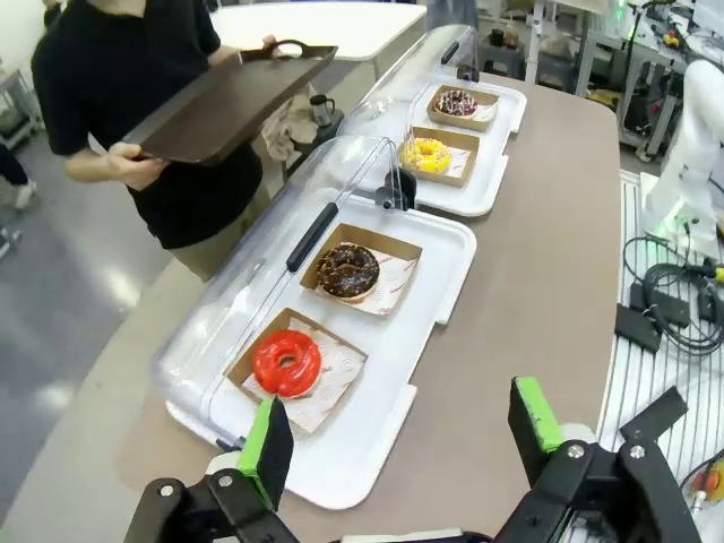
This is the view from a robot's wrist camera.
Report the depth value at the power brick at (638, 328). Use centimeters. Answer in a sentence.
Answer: The camera is separated from the power brick at (638, 328) by 65.6 centimeters.
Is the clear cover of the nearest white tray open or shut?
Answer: The clear cover is open.
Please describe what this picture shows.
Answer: The picture shows donuts in small cardboard boxes on white trays with clear covers on a table, with a person holding a dark tray beside it and black and green gripper fingers in the foreground.
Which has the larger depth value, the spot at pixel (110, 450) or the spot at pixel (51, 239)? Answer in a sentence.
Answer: Between the spot at pixel (110, 450) and the spot at pixel (51, 239), the object deeper in the scene is the spot at pixel (51, 239).
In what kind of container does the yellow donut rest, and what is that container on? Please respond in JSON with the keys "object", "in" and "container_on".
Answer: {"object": "yellow donut", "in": "cardboard box", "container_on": "white tray"}
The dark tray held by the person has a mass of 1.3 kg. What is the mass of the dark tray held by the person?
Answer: 1.3 kg
